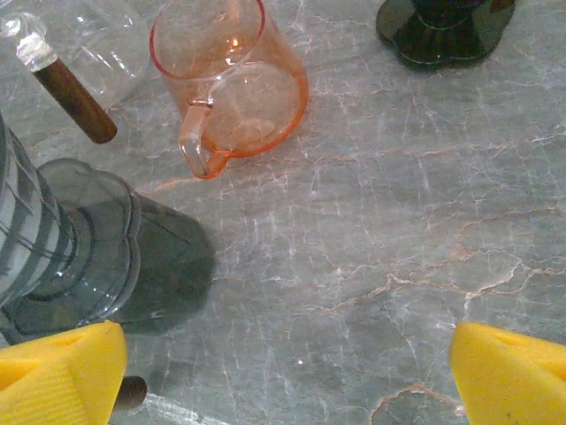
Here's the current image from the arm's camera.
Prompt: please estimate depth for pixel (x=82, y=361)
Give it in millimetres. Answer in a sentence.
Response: Pixel (x=82, y=361) lies at roughly 75mm from the camera.

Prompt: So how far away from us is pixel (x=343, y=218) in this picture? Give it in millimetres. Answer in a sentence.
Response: The camera is separated from pixel (x=343, y=218) by 245mm.

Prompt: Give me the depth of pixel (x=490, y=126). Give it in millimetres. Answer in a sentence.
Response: Seen from the camera, pixel (x=490, y=126) lies at a depth of 241mm.

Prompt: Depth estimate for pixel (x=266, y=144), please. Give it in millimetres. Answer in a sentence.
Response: Pixel (x=266, y=144) is at a depth of 257mm.

